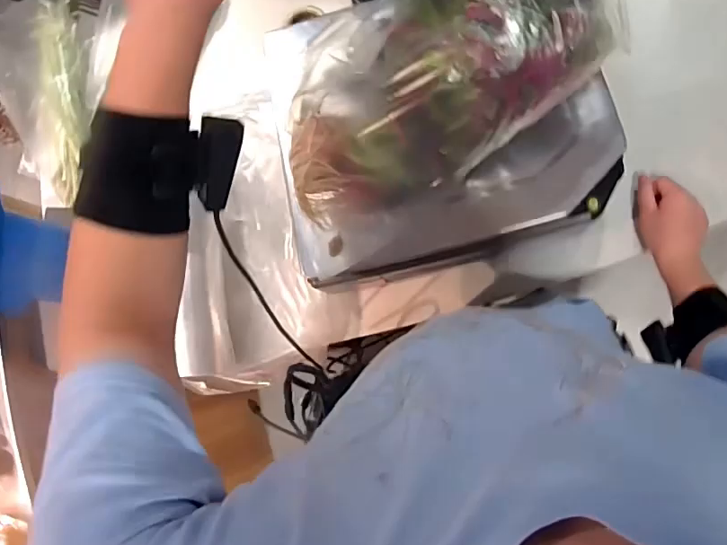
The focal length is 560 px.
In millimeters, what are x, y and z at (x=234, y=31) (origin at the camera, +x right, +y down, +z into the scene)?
(-201, -369, 784)

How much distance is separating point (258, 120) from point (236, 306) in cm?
25.1

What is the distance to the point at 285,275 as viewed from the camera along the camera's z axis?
684 millimetres

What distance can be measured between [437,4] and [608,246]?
0.389 m

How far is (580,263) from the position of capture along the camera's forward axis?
0.663 metres

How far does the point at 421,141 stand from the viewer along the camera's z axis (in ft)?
1.561

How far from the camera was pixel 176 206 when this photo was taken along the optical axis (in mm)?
370

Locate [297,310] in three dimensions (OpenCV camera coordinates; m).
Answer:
(-0.078, 0.047, 0.666)

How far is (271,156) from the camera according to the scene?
70.5 cm

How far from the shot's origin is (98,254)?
1.118ft

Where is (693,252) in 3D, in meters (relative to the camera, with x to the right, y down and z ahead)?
(0.376, -0.005, 0.553)

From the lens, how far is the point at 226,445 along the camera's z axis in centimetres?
109.9

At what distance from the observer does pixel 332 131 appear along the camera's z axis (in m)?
0.477

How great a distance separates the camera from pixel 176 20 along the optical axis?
0.302 meters

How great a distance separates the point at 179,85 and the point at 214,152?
6.4 centimetres
